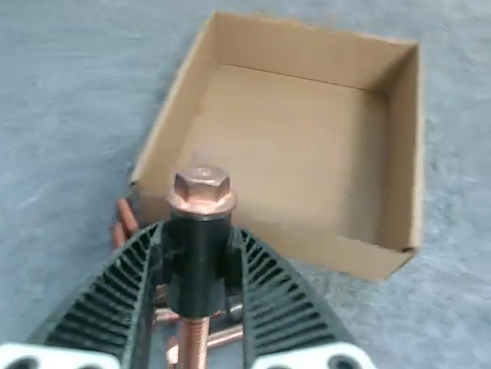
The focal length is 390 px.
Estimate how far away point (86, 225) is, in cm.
25.6
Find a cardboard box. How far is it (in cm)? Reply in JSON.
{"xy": [309, 112], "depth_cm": 30.0}
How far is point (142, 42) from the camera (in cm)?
34.9
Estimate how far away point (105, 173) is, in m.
0.277
